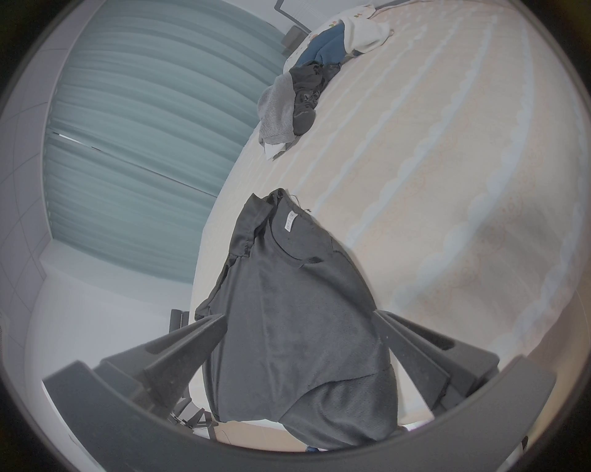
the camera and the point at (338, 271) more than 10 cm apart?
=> yep
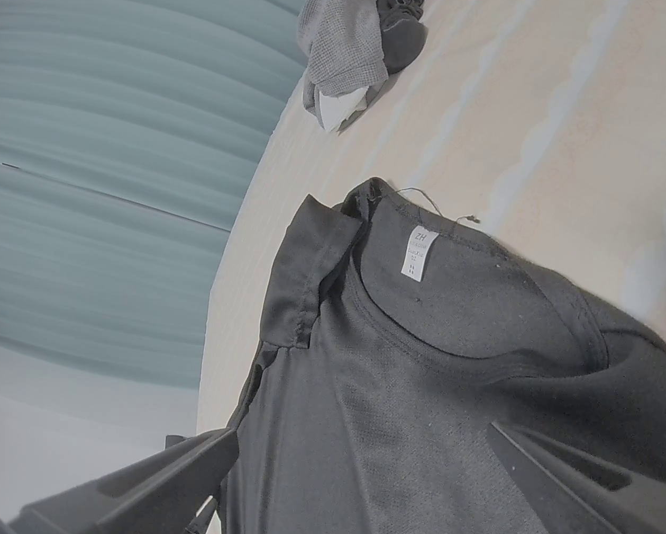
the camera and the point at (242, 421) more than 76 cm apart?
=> nope
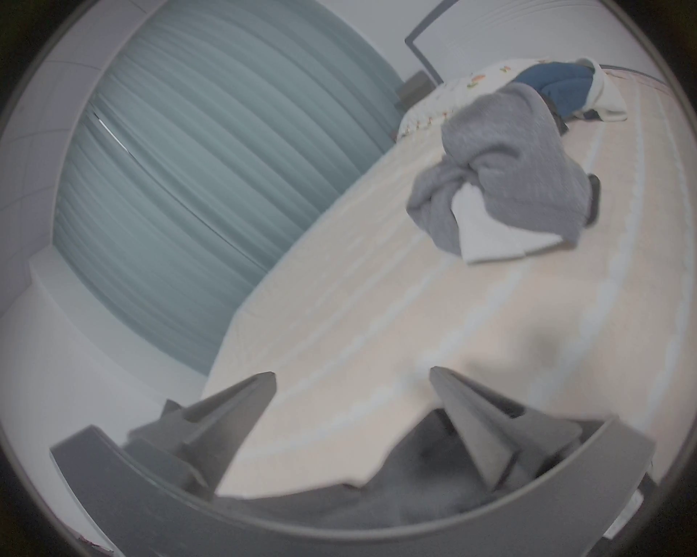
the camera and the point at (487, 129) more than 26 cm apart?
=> nope
